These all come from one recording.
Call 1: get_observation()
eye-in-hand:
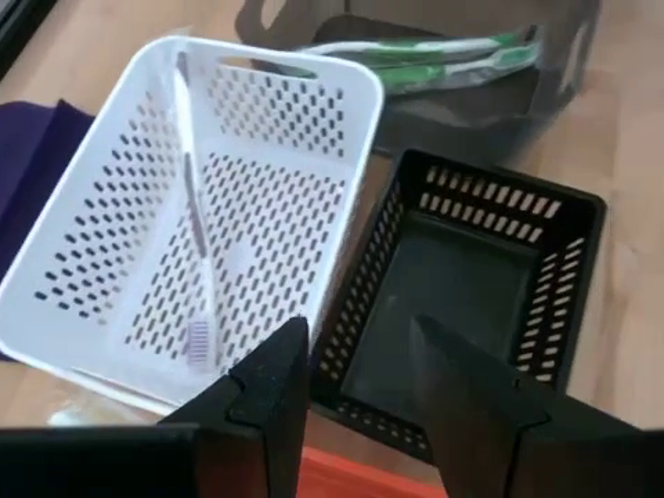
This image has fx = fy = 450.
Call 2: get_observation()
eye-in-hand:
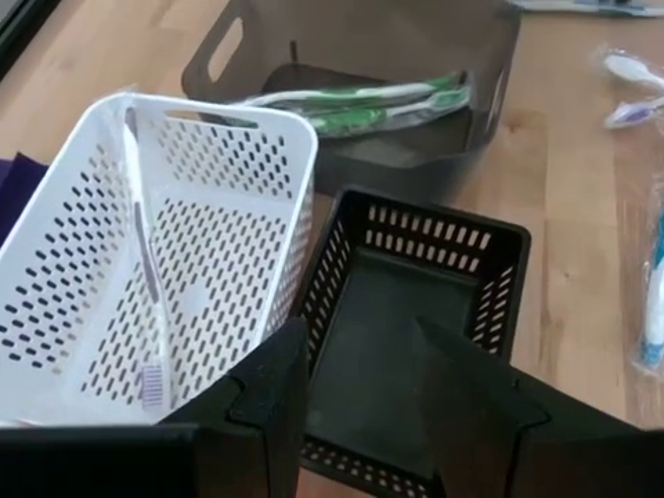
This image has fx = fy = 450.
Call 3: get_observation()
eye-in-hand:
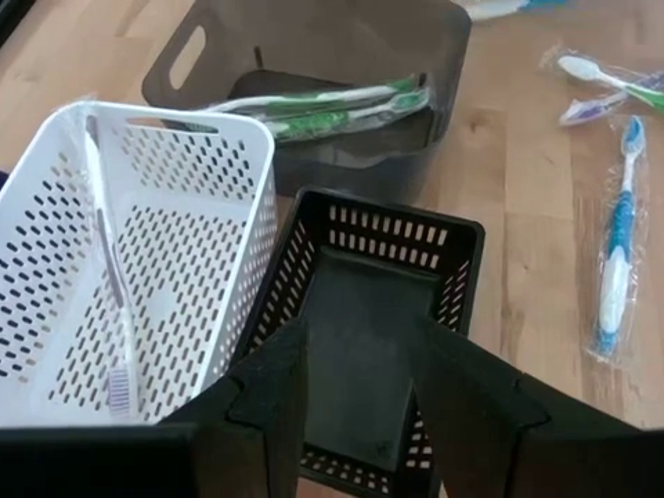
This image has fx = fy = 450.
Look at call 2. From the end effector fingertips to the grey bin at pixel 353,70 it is 32.1 cm.
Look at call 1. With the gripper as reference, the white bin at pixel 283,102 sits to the left.
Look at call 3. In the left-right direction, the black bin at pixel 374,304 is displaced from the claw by 2.8 cm right.
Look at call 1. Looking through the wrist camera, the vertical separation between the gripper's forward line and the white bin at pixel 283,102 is 4.8 cm up.
